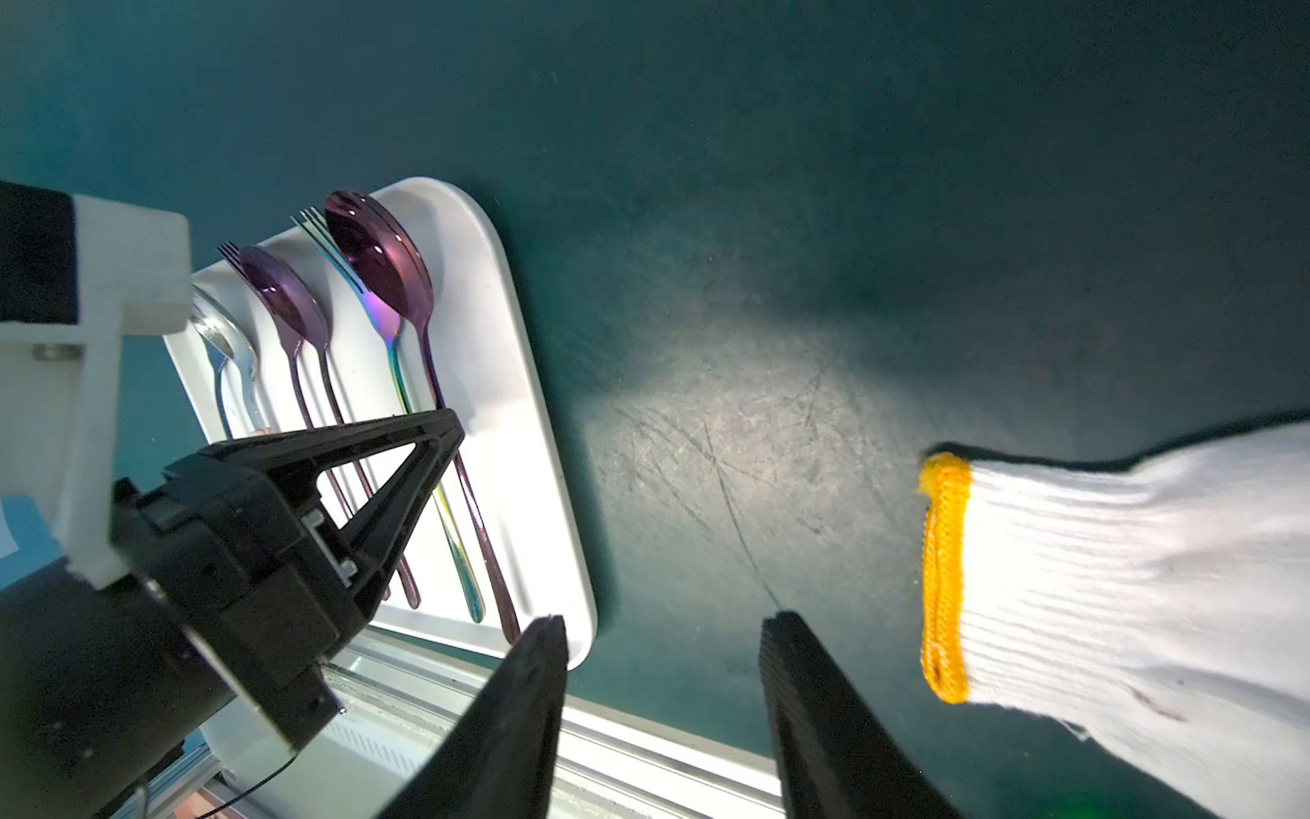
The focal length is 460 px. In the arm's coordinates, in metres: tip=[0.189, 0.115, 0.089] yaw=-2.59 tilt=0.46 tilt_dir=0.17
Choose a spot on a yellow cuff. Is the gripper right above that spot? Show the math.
Yellow cuff: pixel (943, 479)
Going straight down, the gripper lands at: (764, 483)
Error right in the picture ≈ 0.054 m
Error up in the picture ≈ 0.016 m
Picture right, in the arm's axes = (cos(yaw), sin(yaw)) = (cos(-2.59), sin(-2.59)) = (-0.852, -0.524)
Picture up, in the arm's axes = (-sin(yaw), cos(yaw)) = (0.524, -0.852)
Move = error right × picture right + error up × picture up = 0.054 × (-0.852, -0.524) + 0.016 × (0.524, -0.852) = (-0.038, -0.042) m
Goal = tip + move = (0.189, 0.115) + (-0.038, -0.042) = (0.151, 0.073) m
Length of the move = √((-0.038)² + (-0.042)²) = 0.057 m
Lined up (within 0.02 m)? 0.057 ≥ 0.02, so no
